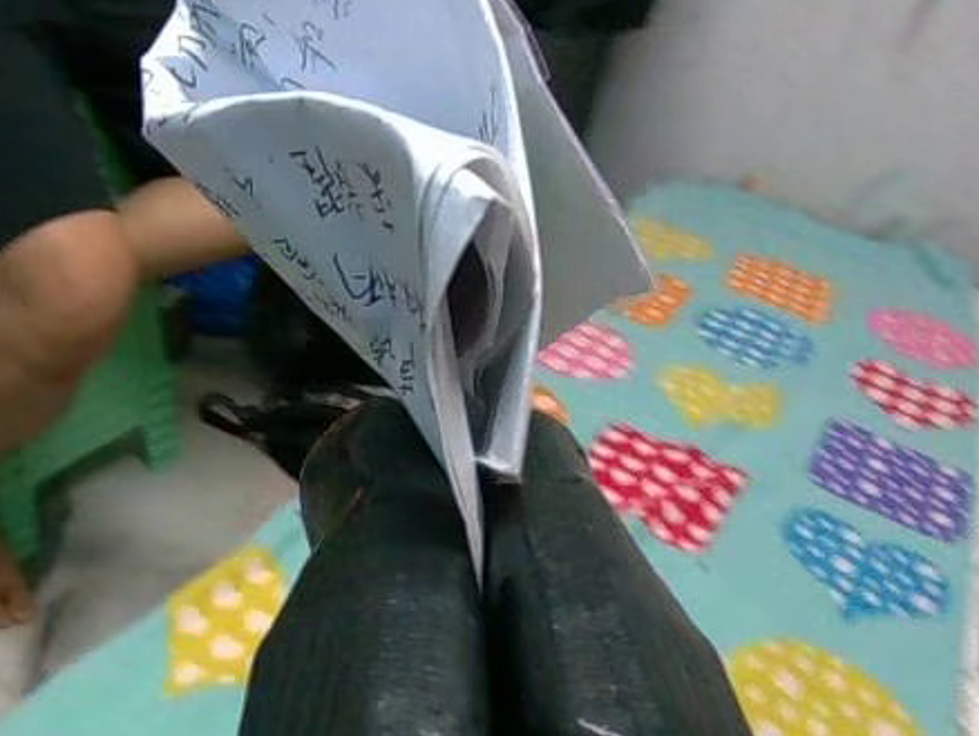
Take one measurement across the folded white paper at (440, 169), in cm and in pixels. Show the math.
Actual span ≈ 3.7 cm
Opposite edges: (289, 286), (548, 87)
Span in the image = √((548 − 289)² + (286 − 87)²) = 327 px
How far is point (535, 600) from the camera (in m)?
0.063
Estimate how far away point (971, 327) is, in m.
1.100
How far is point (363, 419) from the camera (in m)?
0.090
